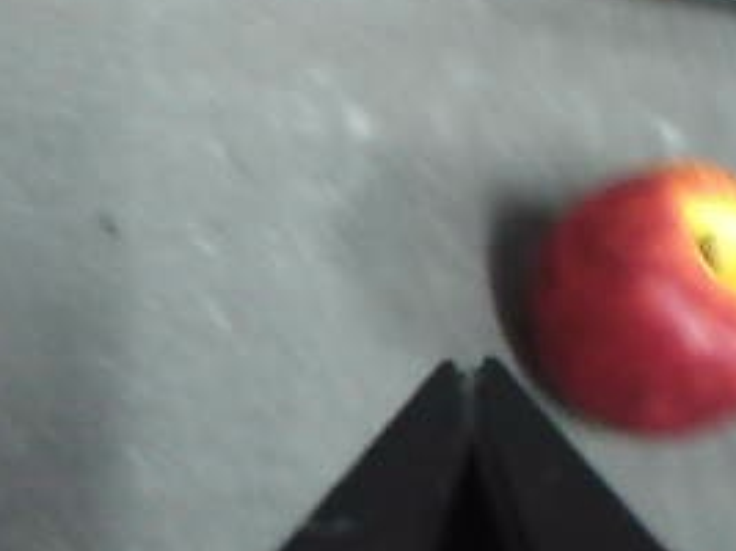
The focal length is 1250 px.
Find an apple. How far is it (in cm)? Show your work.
Position in the image: (676, 296)
Endpoints: (629, 180), (710, 423)
Apparent size = √((710 − 629)² + (423 − 180)²) = 256 px
Real size ≈ 6.6 cm
Distance from the camera = focal length × real size ÷ apparent size = 1250 × 6.6 ÷ 256 = 32.2 cm
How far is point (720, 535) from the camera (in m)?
0.36
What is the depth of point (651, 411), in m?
0.32
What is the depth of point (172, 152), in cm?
33.6
